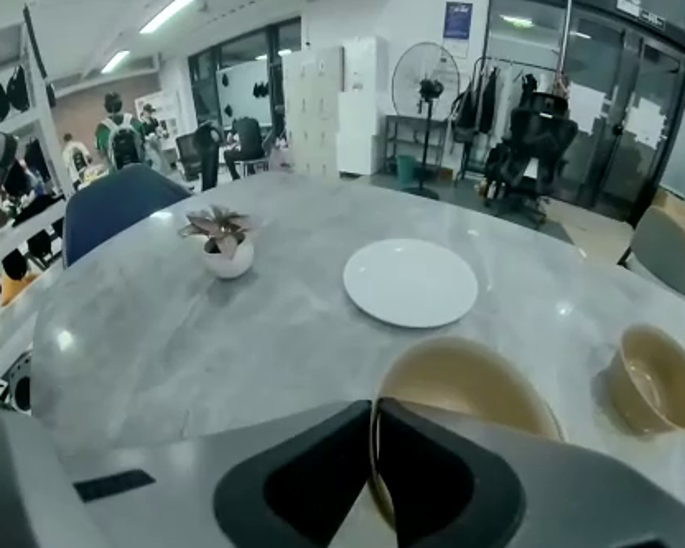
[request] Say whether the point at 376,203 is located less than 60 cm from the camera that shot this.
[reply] Yes.
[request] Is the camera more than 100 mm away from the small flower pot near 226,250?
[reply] Yes.
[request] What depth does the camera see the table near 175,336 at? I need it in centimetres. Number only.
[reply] 23.9
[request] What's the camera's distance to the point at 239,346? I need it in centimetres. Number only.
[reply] 22.8
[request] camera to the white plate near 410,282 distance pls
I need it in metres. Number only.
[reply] 0.277
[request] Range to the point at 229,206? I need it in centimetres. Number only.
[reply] 50.0
